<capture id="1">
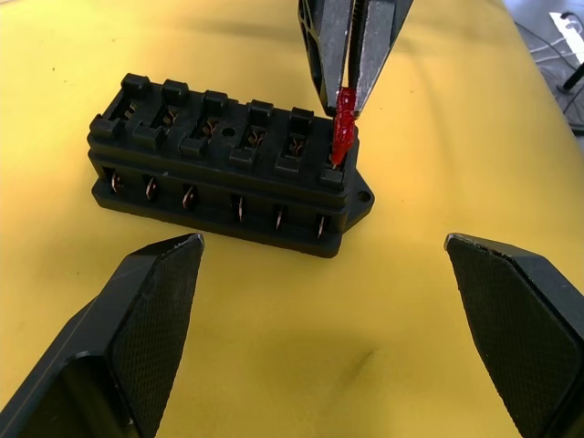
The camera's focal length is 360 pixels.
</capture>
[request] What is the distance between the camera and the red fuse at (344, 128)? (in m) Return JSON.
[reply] {"value_m": 0.112}
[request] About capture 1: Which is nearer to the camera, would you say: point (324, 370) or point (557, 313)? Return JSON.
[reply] {"value": "point (557, 313)"}
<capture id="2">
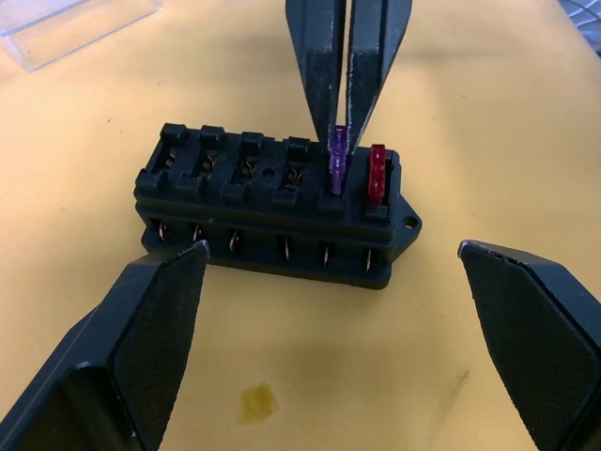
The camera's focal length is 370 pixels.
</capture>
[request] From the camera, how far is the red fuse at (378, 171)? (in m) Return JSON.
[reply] {"value_m": 0.117}
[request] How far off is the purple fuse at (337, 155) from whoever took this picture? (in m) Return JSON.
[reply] {"value_m": 0.113}
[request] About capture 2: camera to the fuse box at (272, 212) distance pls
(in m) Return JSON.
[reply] {"value_m": 0.121}
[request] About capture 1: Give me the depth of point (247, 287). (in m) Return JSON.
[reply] {"value_m": 0.123}
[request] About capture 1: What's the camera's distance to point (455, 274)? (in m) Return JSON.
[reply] {"value_m": 0.096}
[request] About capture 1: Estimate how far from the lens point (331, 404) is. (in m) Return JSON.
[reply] {"value_m": 0.105}
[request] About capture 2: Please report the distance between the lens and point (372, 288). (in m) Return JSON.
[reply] {"value_m": 0.134}
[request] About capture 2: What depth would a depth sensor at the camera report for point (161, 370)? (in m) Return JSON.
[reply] {"value_m": 0.069}
